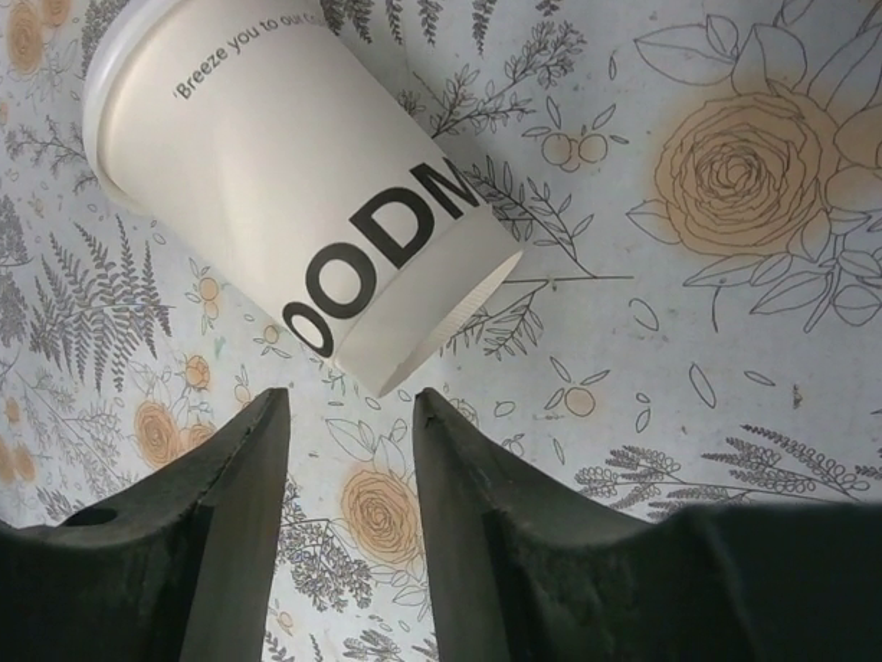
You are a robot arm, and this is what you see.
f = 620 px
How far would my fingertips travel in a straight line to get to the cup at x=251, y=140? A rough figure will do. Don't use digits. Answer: Seven centimetres
